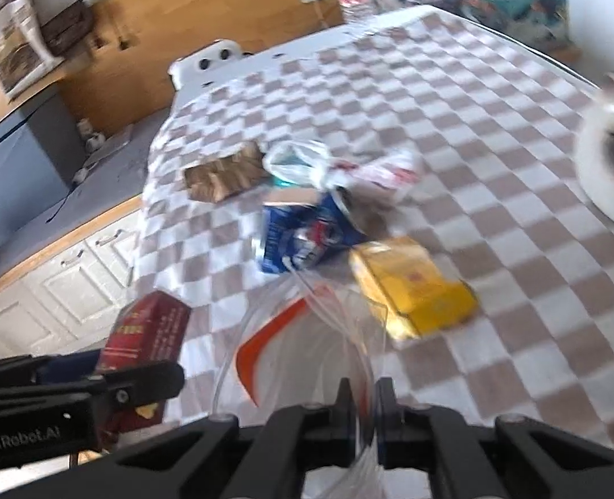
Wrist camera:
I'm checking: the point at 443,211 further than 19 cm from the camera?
yes

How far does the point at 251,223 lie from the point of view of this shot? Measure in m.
0.478 m

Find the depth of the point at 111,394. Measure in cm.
14.6 cm

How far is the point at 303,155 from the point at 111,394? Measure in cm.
36.9 cm

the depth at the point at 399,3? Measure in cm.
119.5 cm

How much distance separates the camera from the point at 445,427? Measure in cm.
8.2 cm

